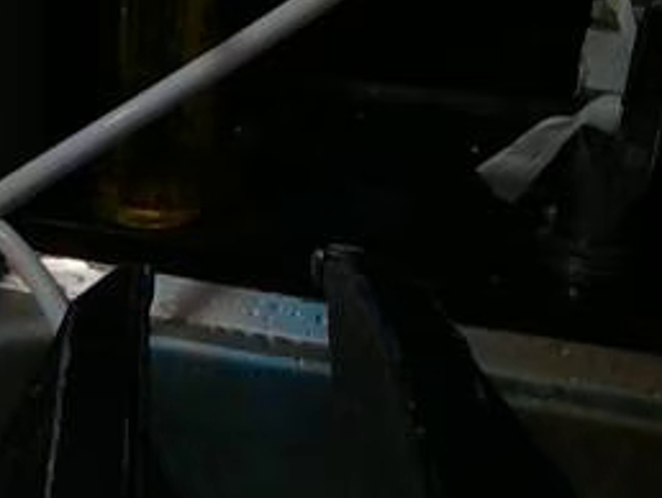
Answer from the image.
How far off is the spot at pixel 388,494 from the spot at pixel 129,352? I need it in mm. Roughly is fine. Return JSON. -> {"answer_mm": 24}
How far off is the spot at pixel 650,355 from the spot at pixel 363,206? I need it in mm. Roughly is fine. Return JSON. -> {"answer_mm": 140}
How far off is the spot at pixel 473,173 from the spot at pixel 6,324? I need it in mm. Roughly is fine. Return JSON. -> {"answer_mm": 225}
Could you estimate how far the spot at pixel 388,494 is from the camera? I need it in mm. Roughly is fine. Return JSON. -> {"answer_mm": 82}
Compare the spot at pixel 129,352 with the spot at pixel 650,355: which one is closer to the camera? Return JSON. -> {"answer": "spot at pixel 129,352"}
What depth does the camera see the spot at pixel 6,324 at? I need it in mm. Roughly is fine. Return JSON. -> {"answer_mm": 419}
